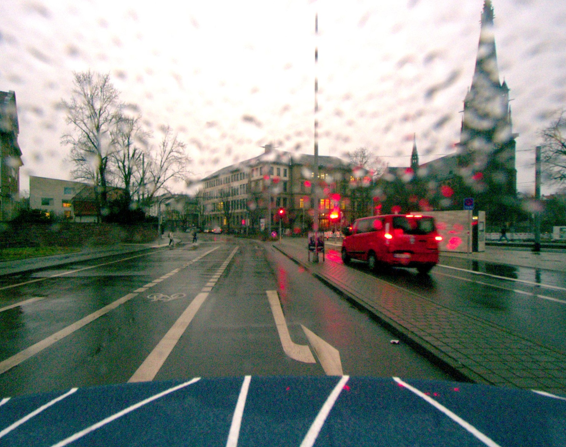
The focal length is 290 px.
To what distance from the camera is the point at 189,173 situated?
116 feet

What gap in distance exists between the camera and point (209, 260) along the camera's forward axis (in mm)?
15766

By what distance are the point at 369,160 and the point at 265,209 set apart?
28.1 metres

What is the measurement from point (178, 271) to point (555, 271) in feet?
48.6

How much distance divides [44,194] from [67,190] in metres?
5.40

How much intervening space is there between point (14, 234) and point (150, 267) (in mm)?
17815

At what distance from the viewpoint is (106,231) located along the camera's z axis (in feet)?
93.4

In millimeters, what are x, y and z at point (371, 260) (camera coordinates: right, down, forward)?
(3043, 1309, 10598)

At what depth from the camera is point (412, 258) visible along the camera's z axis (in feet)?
29.9

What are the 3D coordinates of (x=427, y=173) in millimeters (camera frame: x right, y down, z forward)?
(32931, -11567, 72156)

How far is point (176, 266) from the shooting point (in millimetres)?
13071

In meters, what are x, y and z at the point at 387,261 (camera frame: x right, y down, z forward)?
(3.18, 1.20, 9.45)

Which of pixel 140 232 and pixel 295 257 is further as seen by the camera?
pixel 140 232

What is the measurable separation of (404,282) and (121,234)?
30.5m

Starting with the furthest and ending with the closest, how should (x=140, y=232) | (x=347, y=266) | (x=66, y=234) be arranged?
(x=140, y=232)
(x=66, y=234)
(x=347, y=266)

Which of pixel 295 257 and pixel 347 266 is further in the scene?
pixel 295 257

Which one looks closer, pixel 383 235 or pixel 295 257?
pixel 383 235

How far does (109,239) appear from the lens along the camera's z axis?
2871 centimetres

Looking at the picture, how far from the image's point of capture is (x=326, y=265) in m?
12.0

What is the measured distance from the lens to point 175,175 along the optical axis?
3570 cm

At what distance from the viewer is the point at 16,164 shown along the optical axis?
46.6 meters

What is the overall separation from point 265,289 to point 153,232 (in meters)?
34.7

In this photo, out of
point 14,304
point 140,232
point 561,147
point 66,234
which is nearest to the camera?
point 14,304
